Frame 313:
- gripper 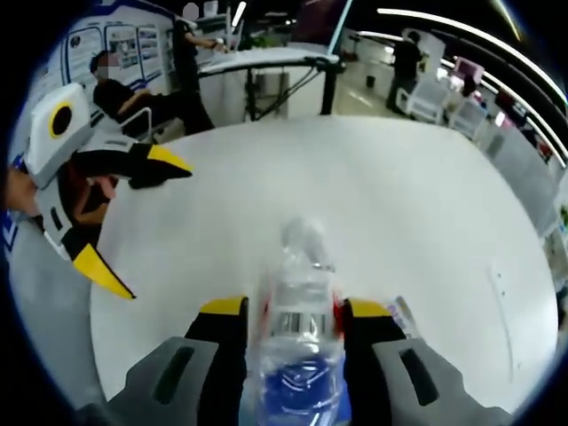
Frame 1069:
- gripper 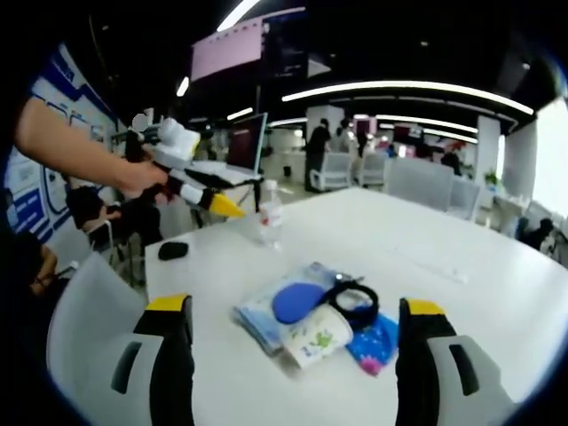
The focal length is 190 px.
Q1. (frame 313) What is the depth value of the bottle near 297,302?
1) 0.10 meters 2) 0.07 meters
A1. 1) 0.10 meters

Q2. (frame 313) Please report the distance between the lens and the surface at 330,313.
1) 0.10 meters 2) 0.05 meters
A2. 1) 0.10 meters

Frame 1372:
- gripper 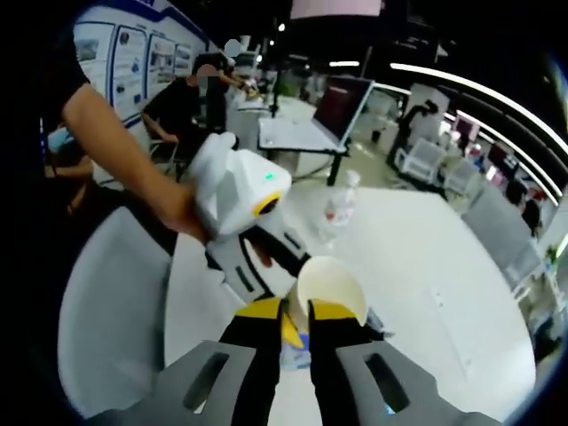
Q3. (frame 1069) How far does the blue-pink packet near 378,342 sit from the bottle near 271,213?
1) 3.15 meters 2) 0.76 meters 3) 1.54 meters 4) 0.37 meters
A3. 4) 0.37 meters

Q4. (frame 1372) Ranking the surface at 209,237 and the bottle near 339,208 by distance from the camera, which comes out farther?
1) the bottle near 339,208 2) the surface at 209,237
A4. 1) the bottle near 339,208

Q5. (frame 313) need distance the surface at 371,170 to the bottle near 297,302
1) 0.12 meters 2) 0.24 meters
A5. 2) 0.24 meters

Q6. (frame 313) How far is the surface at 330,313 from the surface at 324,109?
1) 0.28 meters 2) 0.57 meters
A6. 2) 0.57 meters

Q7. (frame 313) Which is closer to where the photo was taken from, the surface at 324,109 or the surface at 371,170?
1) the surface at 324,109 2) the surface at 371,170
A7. 2) the surface at 371,170

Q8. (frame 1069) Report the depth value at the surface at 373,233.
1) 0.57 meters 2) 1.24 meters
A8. 1) 0.57 meters

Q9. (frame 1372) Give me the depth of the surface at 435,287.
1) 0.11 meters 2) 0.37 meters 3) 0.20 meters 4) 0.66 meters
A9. 2) 0.37 meters

